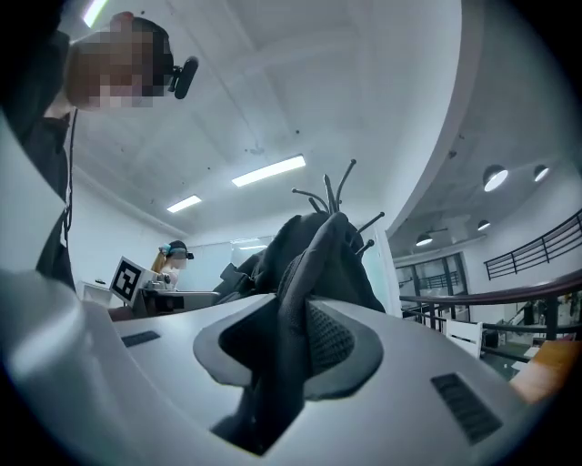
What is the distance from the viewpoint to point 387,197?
192.1 cm

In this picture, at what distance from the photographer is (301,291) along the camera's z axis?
0.327 feet

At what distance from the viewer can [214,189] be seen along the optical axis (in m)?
3.118

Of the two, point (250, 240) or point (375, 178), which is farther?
point (250, 240)

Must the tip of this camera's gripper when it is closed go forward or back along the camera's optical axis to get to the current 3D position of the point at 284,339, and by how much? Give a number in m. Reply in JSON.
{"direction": "back", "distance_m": 0.020}

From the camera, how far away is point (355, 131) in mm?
1917

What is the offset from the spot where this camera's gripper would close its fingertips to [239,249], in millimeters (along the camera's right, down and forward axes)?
(-1220, 418, 2915)

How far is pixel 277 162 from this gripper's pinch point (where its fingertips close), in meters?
1.914

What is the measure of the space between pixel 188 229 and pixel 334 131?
4.779m

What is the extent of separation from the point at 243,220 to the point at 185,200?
5.054ft

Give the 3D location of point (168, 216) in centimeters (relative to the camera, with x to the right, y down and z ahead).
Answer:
(-403.5, -42.7, 356.1)

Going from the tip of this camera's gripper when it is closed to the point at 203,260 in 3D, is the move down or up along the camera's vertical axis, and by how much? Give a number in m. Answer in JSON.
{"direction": "down", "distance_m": 0.774}

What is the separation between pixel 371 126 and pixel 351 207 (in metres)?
1.470

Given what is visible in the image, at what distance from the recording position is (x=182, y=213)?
145.29 inches

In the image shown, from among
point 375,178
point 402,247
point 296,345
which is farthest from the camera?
point 402,247

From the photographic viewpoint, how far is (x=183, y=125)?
1.722m

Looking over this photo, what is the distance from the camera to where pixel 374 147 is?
6.411 feet

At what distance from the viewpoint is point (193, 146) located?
2.149 metres

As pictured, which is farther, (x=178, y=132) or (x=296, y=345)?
(x=178, y=132)

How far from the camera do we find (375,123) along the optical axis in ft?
5.289

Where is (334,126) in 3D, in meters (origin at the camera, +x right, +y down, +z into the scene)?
(0.676, -1.685, 1.912)

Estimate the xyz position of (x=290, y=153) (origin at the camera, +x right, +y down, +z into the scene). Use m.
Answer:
(-0.048, -1.431, 2.399)

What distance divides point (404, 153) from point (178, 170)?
4264 millimetres

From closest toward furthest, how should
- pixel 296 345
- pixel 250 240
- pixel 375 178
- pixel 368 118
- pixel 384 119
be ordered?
pixel 296 345 → pixel 384 119 → pixel 368 118 → pixel 375 178 → pixel 250 240

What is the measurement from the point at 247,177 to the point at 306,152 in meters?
1.218

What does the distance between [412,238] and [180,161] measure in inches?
253.41

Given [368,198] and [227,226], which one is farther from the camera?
[227,226]
